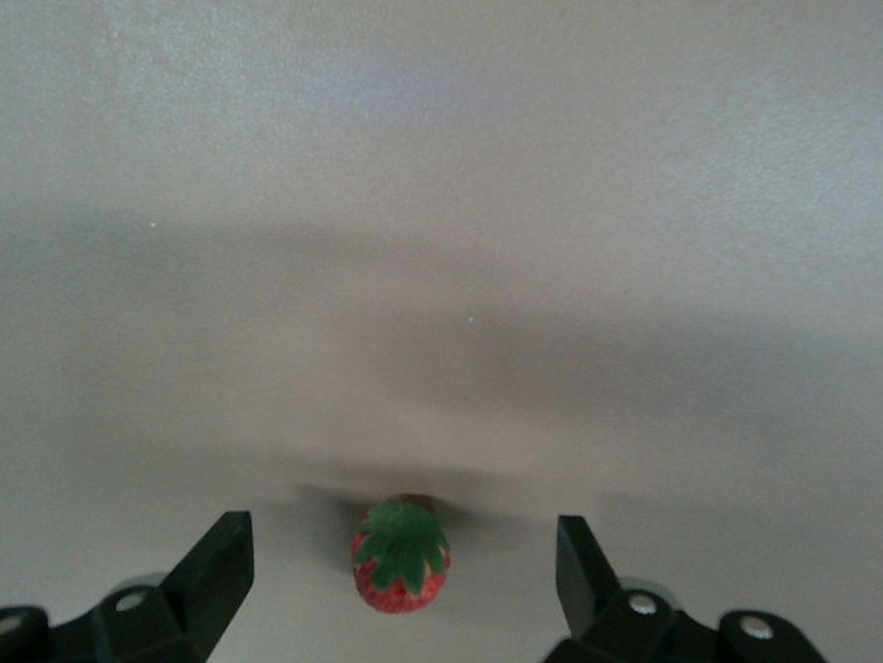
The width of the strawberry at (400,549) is 2.8 centimeters.
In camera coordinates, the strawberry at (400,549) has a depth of 15.1 centimeters.
